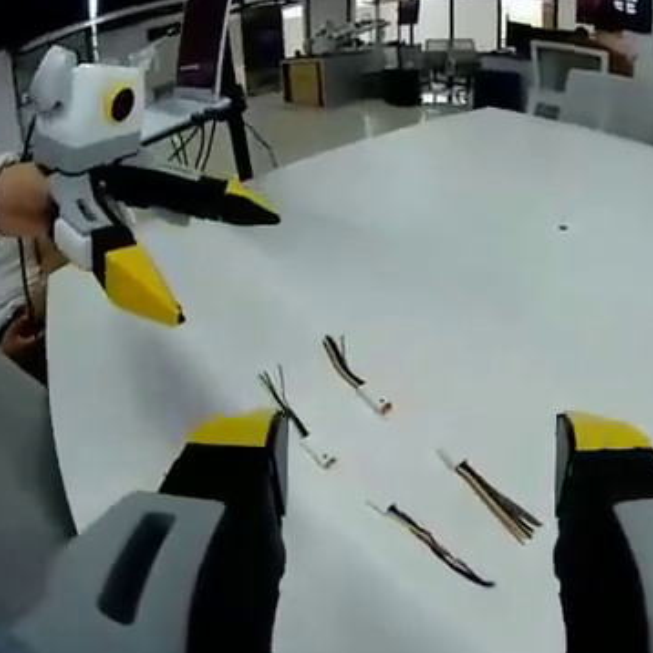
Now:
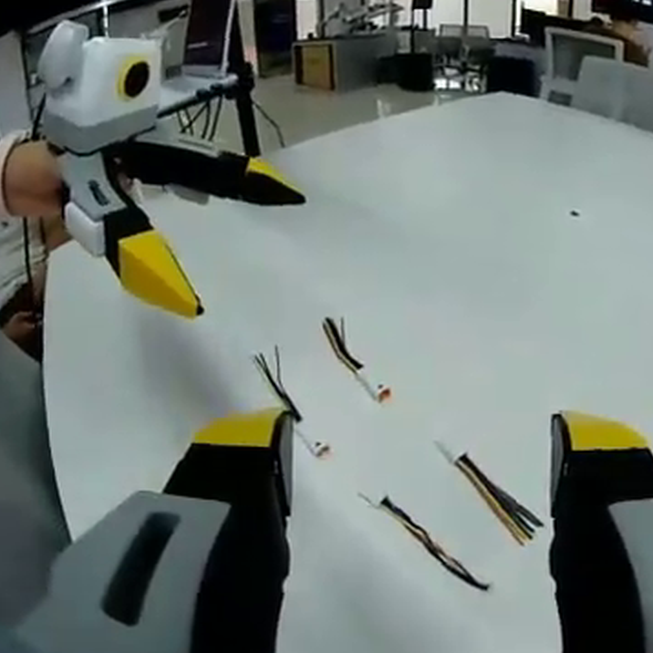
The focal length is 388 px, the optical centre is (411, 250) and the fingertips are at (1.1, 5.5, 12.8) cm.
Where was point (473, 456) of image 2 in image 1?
[472, 463]
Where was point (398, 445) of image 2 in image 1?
[400, 455]
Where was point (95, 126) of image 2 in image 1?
[83, 148]
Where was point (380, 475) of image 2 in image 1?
[385, 483]
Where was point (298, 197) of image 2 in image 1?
[274, 218]
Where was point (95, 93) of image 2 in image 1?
[84, 117]
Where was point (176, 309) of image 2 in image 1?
[159, 318]
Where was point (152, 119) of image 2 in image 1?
[136, 144]
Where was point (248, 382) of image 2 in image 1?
[249, 394]
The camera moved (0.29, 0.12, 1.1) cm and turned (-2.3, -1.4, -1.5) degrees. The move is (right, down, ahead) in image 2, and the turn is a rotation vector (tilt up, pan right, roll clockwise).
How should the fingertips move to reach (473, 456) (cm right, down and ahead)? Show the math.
Match in image 1: (472, 463)
Lens distortion: too large to triangulate
Depth: about 21.0 cm
Right of the camera: about 3.7 cm
Down from the camera: about 12.6 cm
Offset = (right, down, depth) - fingertips = (3.7, 12.6, 21.0) - (1.1, 5.5, 12.8) = (2.6, 7.1, 8.2) cm
Between the fingers? no
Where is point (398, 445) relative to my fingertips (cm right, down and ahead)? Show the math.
Match in image 1: (400, 455)
Lens distortion: too large to triangulate
Depth: about 21.8 cm
Right of the camera: about -0.8 cm
Down from the camera: about 12.1 cm
Offset = (right, down, depth) - fingertips = (-0.8, 12.1, 21.8) - (1.1, 5.5, 12.8) = (-1.9, 6.6, 9.0) cm
Between the fingers? no
